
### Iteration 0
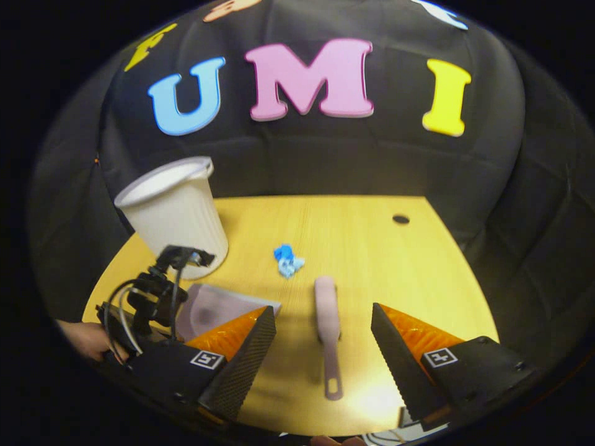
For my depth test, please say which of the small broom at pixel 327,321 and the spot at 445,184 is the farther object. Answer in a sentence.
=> It's the spot at 445,184.
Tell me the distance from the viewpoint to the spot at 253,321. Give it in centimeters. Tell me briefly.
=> Depth: 12.0 centimetres.
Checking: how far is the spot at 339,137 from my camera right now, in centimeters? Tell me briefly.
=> Close to 48.5 centimetres.

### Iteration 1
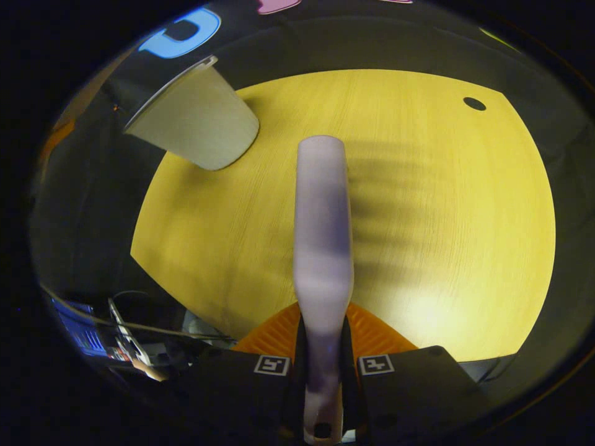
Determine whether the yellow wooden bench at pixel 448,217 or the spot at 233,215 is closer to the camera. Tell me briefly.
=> the yellow wooden bench at pixel 448,217
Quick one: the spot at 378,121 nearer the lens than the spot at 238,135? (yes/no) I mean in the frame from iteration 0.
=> Yes
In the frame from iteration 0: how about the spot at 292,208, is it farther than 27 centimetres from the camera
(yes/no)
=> Yes
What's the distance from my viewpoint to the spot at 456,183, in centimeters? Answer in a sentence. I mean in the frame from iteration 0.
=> It's roughly 49.7 centimetres from the lens.
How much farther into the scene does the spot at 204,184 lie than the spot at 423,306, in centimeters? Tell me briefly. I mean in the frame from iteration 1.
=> Approximately 14.7 centimetres.
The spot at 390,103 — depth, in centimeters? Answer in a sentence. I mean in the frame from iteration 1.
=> I'd say 20.2 centimetres.
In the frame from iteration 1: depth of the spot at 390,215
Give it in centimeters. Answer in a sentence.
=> The depth is 17.9 centimetres.
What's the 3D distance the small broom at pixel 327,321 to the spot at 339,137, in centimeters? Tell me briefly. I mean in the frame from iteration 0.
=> 49.2 centimetres
